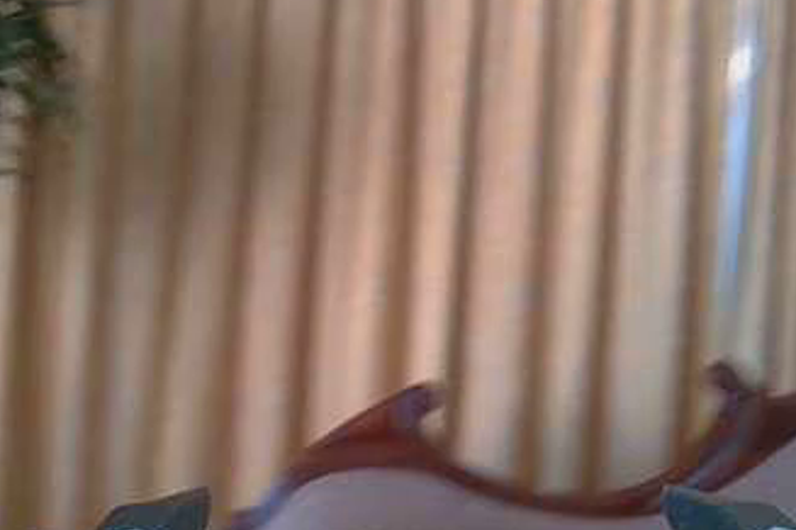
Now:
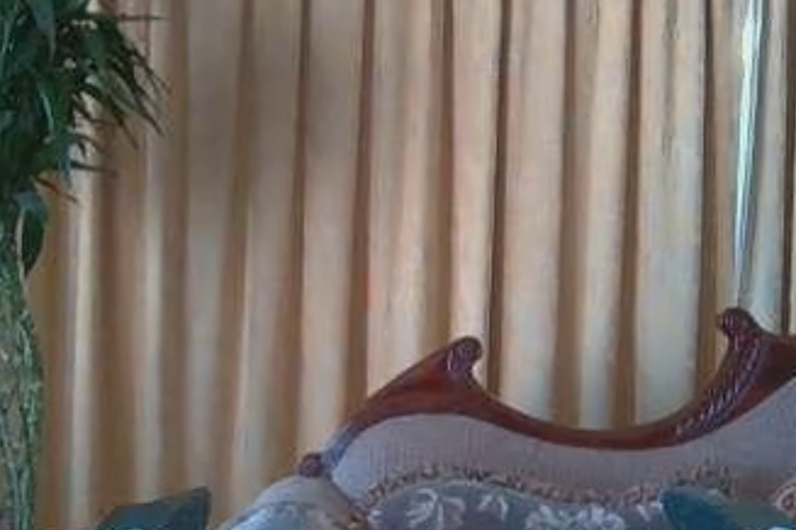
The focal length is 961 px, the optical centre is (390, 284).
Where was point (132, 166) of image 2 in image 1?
[59, 174]
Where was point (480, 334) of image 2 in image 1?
[440, 378]
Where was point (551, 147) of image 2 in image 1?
[525, 173]
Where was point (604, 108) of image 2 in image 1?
[585, 133]
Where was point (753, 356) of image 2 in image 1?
[742, 417]
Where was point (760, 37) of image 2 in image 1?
[755, 65]
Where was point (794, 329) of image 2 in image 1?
[786, 389]
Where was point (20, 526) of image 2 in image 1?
out of view
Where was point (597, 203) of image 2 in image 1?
[573, 237]
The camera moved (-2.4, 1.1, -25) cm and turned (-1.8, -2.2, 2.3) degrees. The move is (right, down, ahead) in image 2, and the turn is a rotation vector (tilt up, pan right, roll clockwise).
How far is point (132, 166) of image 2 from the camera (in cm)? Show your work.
Same point in image 1: (59, 174)
Lens distortion: small
Corrected for the turn = (59, 174) rotated by (1.8, 2.2, -2.3) degrees = (94, 157)
Disparity in x = 94 - 132 = -38 px
Pixels from centre = 94 - 390 = -296 px
Depth = (focal length · move right - pixels from centre · move ahead) / disparity = (961 · (-2.4) - (-296) · (-25)) / (-38) = (-2306.4 - 7400) / (-38) = -9706.4 / (-38) = 255.4 cm
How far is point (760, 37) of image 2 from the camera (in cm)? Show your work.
Same point in image 1: (755, 65)
Lens distortion: small
Corrected for the turn = (755, 65) rotated by (1.8, 2.2, -2.3) degrees = (791, 14)
Disparity in x = 791 - 760 = 31 px
Pixels from centre = 791 - 390 = 401 px
Depth = (focal length · move right - pixels from centre · move ahead) / disparity = (961 · (-2.4) - 401 · (-25)) / 31 = (-2306.4 - (-10025)) / 31 = 7718.6 / 31 = 249.0 cm
